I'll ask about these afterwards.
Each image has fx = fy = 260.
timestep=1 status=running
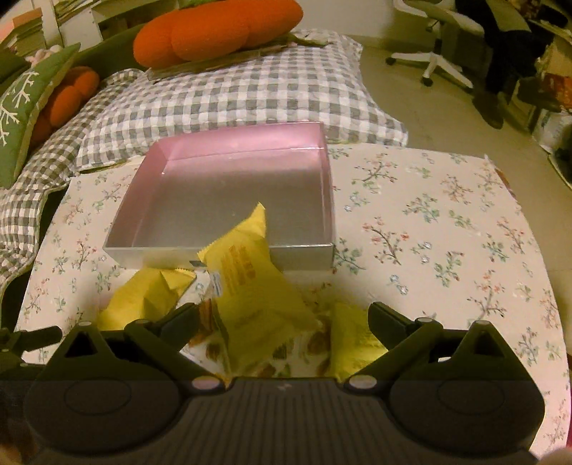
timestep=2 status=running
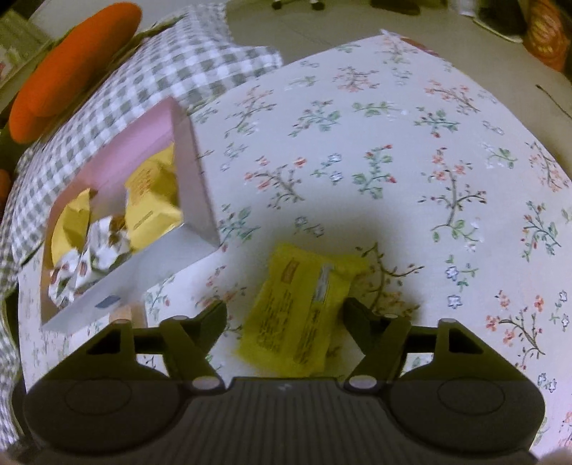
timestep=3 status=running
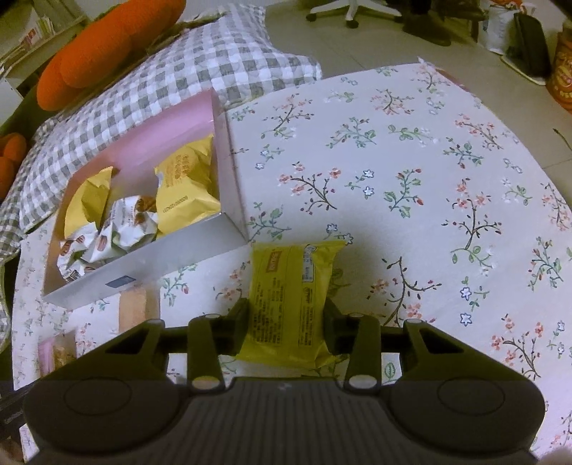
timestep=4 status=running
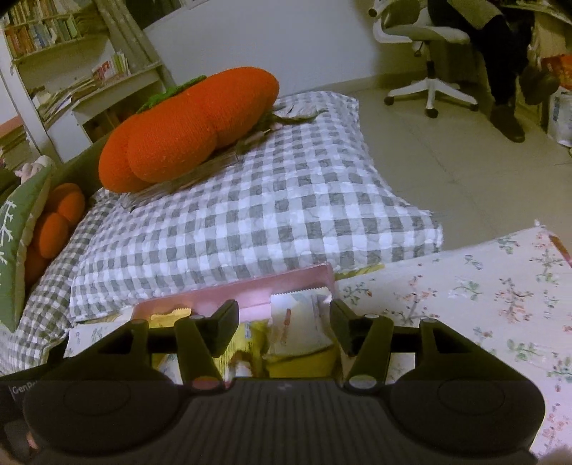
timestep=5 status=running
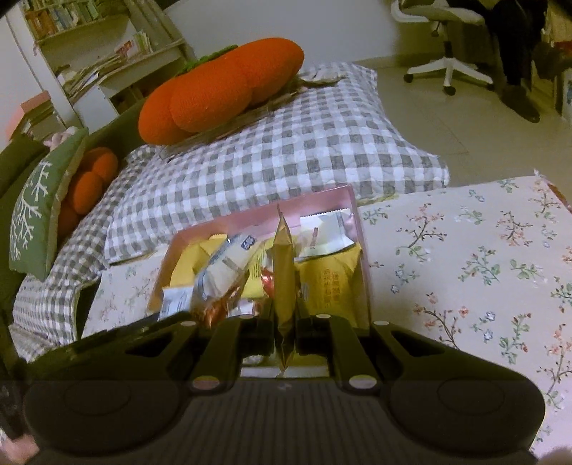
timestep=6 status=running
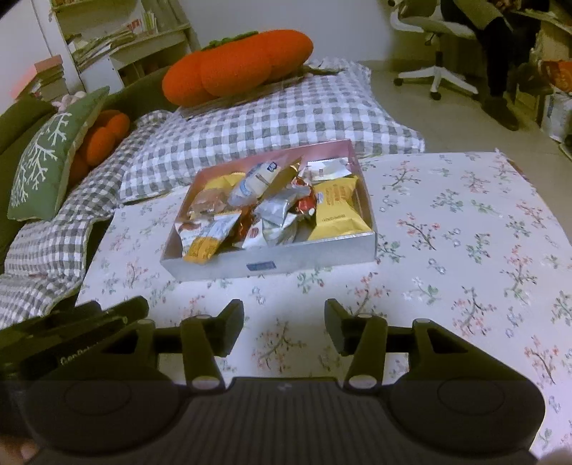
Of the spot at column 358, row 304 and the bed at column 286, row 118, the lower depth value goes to the spot at column 358, row 304.
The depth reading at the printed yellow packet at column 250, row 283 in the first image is 162 millimetres.
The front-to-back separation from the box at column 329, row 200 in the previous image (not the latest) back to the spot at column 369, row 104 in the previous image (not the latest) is 81 millimetres.
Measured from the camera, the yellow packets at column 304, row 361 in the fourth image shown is 193 millimetres away.
